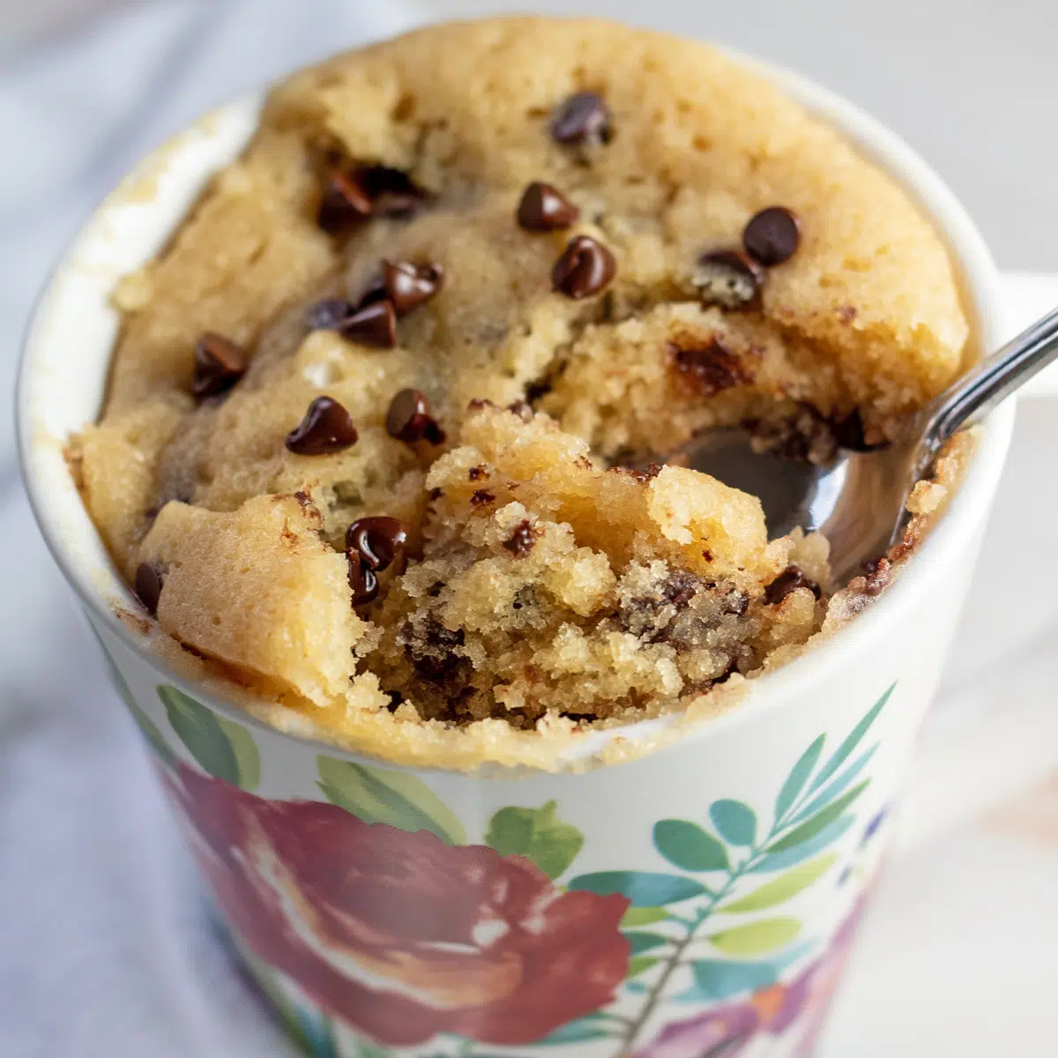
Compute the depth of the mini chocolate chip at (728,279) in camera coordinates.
roughly 7.2 in
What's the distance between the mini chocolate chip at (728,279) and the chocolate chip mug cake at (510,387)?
roughly 0.9 in
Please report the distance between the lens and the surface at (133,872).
roughly 9.0 in
